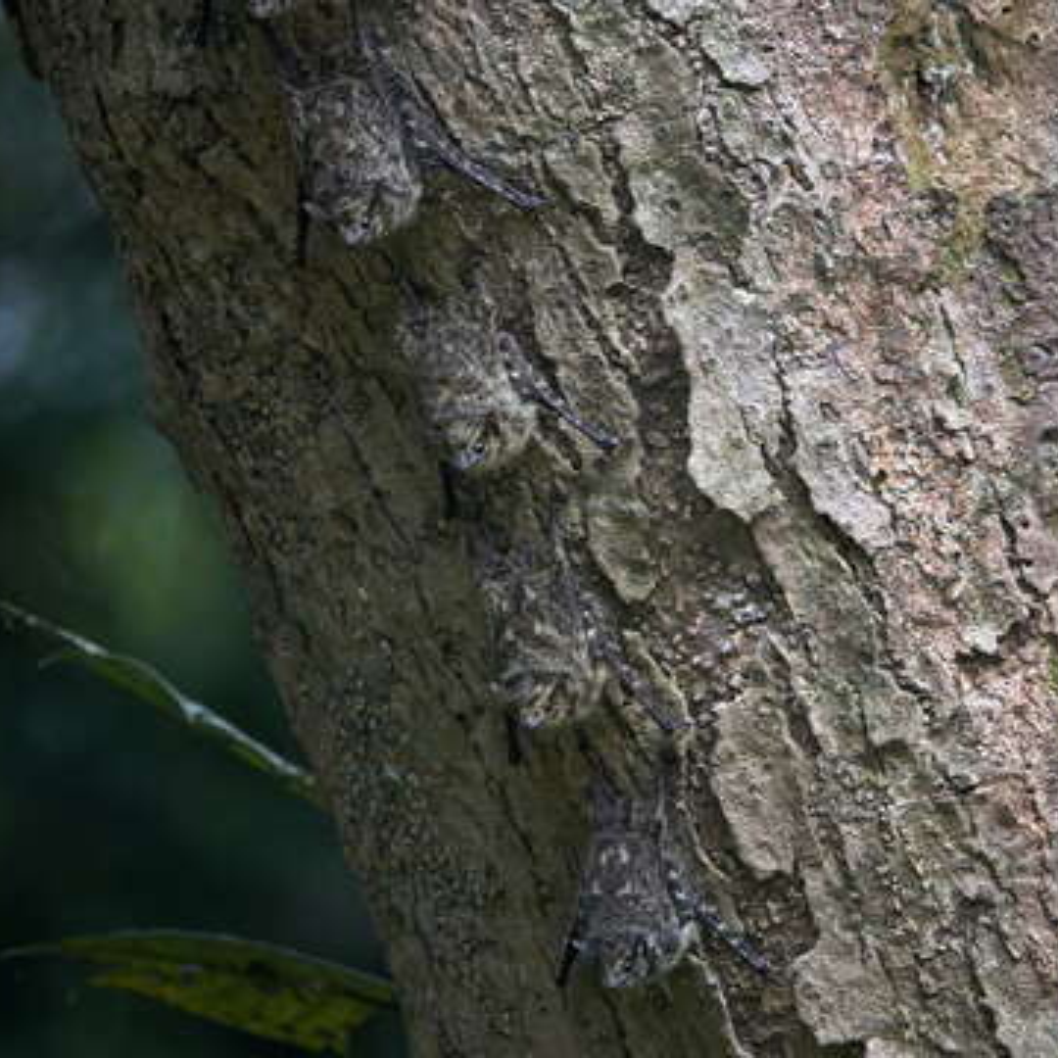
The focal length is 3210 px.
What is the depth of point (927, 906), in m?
0.714
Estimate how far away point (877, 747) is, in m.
0.716
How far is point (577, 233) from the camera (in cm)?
72.6
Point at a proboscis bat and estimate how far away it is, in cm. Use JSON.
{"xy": [639, 897], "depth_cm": 71.8}
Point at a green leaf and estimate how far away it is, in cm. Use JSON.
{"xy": [151, 692], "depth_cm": 94.6}
